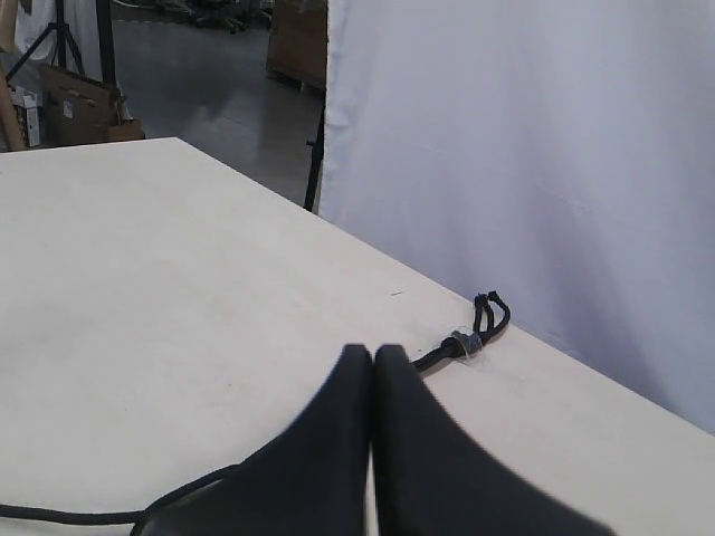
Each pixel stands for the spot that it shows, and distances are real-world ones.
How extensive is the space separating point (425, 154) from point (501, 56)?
23.2 centimetres

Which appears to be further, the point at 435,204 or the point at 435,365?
the point at 435,204

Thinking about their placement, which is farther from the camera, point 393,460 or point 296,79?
point 296,79

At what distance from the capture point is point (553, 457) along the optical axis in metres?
0.49

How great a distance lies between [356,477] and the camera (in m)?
0.07

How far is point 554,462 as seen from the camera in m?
0.48

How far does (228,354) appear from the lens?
1.739 feet

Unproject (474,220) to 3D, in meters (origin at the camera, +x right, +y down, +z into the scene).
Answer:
(0.223, -0.049, 1.039)

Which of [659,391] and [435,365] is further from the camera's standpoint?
[659,391]

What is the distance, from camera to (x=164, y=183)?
865 mm

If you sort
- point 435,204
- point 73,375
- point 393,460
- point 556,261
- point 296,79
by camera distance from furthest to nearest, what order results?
point 296,79 → point 435,204 → point 556,261 → point 73,375 → point 393,460

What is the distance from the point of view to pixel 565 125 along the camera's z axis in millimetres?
889

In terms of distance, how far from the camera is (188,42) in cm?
536.2

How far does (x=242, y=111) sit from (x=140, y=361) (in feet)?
12.56

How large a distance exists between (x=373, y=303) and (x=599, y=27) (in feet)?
1.79

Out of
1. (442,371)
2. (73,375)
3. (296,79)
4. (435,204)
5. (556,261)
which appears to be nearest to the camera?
(73,375)

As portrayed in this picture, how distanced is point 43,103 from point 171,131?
2.278 ft

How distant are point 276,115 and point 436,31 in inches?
130.11

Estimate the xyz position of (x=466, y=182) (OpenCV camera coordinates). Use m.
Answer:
(0.207, -0.120, 1.034)

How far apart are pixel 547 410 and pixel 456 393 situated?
0.09 m

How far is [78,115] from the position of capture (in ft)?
9.88

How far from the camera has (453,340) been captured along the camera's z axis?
1.959ft

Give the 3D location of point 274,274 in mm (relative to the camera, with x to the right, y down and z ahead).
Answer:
(-101, 34, 682)
